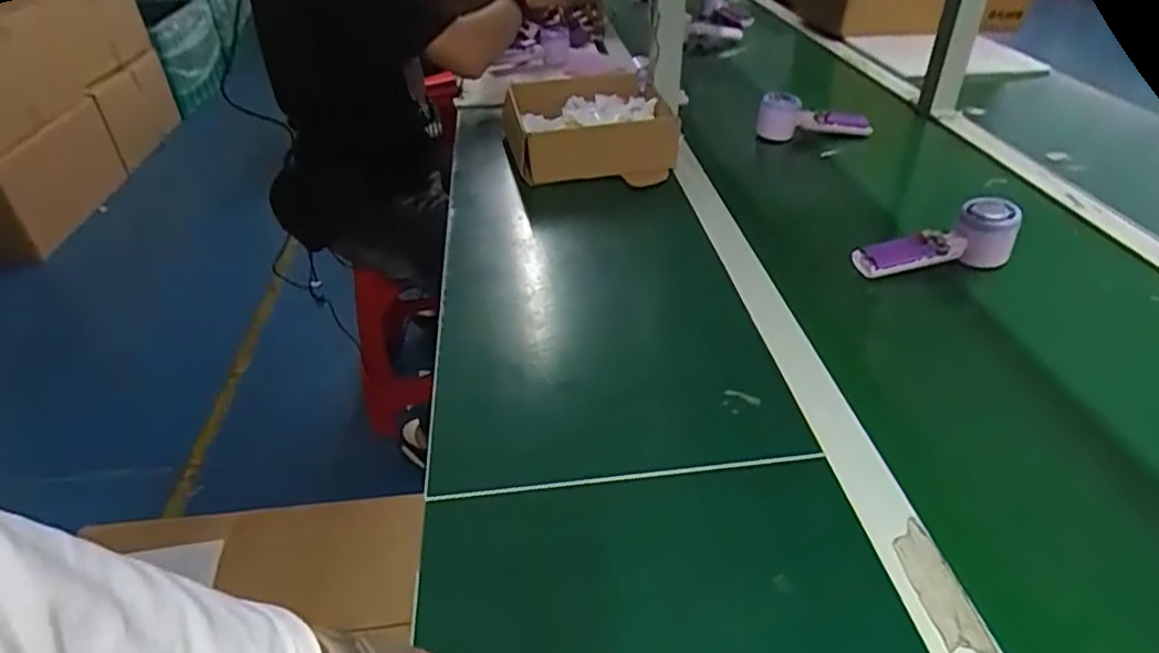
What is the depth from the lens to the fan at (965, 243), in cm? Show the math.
Edges: (851, 252), (1017, 237)
Physical span across the view ≈ 17.2 cm
Apparent span = √((1017 - 851)² + (252 - 237)²) = 167 px
Focal length ≈ 680 px
Depth = focal length × physical span / apparent span = 680 × 17.2 / 167 = 70.0 cm
